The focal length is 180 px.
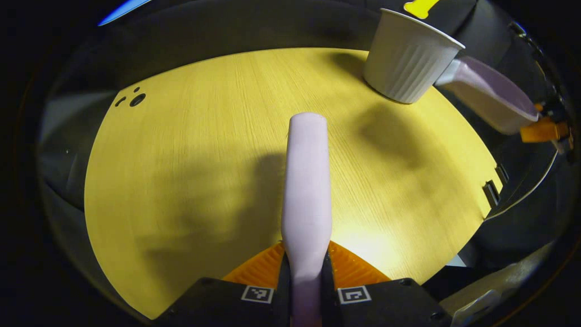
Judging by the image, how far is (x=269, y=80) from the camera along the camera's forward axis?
28.2cm

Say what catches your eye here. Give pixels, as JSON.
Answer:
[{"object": "small broom", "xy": [307, 180]}]

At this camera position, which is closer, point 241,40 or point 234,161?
point 234,161

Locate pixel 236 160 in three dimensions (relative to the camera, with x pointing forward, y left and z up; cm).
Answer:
(20.8, 6.5, 0.4)

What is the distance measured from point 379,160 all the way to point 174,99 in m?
0.354

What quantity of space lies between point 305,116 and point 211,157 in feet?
0.440

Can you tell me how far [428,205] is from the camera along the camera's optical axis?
0.646ft

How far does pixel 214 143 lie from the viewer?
0.711 ft

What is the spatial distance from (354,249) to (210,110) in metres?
0.286

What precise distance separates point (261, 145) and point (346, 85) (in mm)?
207

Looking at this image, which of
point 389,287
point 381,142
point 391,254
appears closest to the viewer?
point 389,287

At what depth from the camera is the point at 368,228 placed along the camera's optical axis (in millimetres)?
181

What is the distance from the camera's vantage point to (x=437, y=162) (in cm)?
23.0

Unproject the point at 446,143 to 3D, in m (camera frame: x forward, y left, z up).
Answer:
(0.254, -0.306, 0.045)

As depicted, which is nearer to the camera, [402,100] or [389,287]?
[389,287]

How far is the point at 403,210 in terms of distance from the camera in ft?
0.629

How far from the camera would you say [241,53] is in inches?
13.05

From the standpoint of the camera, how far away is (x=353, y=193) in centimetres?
20.1
